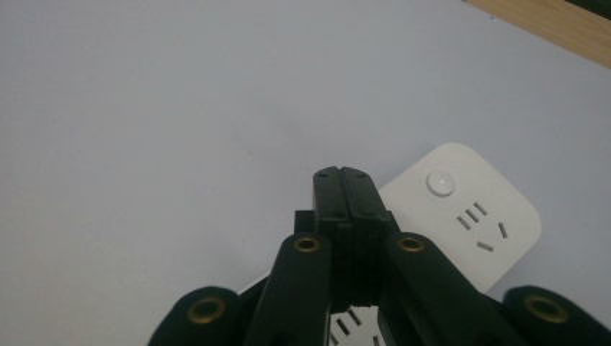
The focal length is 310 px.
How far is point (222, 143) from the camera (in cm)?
20.5
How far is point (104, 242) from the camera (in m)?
0.17
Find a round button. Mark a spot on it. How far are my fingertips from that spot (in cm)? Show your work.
Where the fingertips would meet: pixel (329, 191), depth ≈ 11.2 cm
Round button: pixel (440, 180), depth ≈ 16.4 cm
Ahead = object depth - fingertip depth = 16.4 - 11.2 = 5.2 cm
Right of the fingertips ≈ 6.2 cm
Down from the fingertips ≈ -0.2 cm
Distance = √(ahead² + right² + down²) = √(5.2² + 6.2² + (-0.2)²) = 8.1 cm
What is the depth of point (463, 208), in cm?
15.9
